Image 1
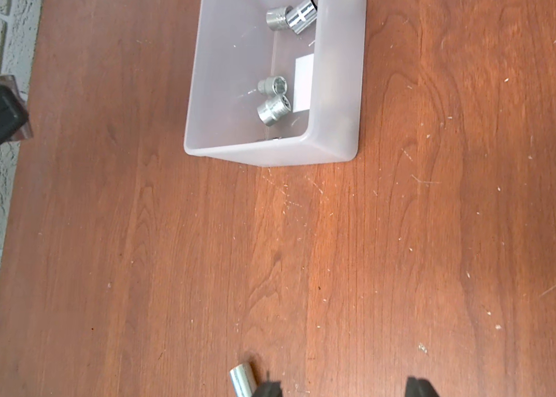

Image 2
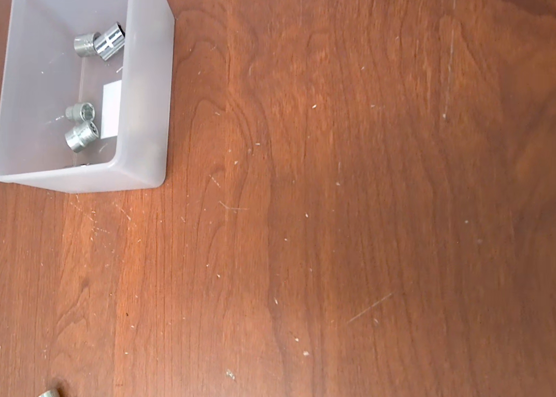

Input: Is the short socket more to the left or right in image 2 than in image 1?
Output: Left
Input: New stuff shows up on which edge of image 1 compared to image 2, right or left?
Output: Left
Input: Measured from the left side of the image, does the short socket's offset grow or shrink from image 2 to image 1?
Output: Grow
